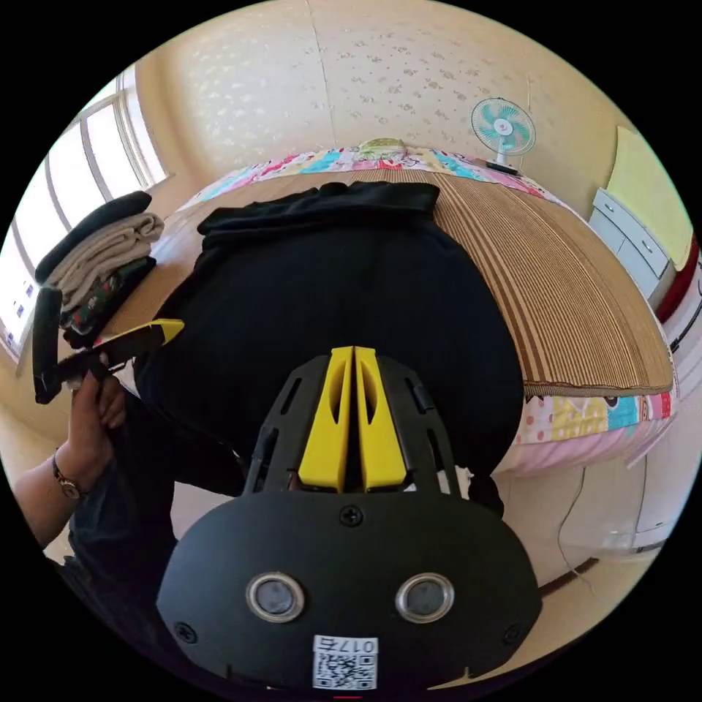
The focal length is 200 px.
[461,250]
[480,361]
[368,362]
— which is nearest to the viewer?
[368,362]

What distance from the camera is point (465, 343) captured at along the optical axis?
163mm

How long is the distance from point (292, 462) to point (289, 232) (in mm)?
332

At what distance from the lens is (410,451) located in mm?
66

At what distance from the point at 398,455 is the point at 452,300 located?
0.582ft

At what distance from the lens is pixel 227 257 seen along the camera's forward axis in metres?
0.274

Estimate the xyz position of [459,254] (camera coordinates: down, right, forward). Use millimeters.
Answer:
(-129, 135, 215)

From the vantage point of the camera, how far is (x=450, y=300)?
18.9cm

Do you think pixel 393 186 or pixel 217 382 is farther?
pixel 393 186

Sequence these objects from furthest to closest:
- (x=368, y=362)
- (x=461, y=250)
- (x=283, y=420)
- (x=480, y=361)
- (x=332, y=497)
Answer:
(x=461, y=250) > (x=480, y=361) > (x=368, y=362) > (x=283, y=420) > (x=332, y=497)

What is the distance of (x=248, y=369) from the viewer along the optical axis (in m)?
0.175

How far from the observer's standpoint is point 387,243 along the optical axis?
24.6 cm

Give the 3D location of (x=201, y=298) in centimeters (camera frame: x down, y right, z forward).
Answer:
(-8.4, -21.0, 23.6)

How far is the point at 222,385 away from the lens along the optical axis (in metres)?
0.171

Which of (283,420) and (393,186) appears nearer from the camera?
(283,420)

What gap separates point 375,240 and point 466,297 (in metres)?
0.146

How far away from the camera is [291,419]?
77mm

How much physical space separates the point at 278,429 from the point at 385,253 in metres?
0.238

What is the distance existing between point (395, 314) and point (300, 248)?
17.4 centimetres

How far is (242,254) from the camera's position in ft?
0.893

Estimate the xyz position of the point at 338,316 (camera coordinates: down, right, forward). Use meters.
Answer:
(-0.040, -0.011, 0.193)

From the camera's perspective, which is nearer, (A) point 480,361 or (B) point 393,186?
(A) point 480,361
